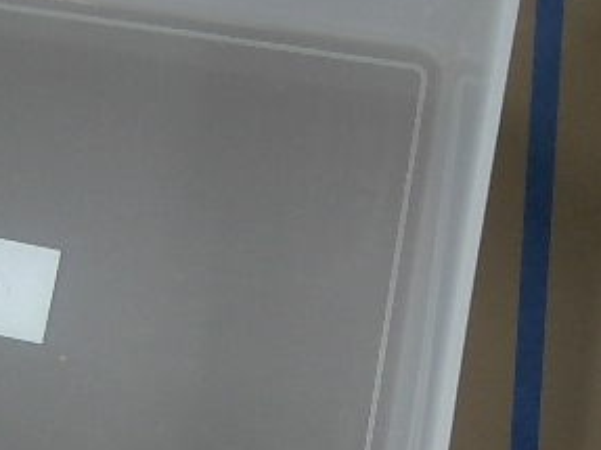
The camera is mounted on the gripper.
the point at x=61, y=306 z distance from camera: 353 millimeters
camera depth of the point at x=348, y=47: 358 millimeters
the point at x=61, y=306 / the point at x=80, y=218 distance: 33 millimeters
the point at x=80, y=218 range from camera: 357 millimeters
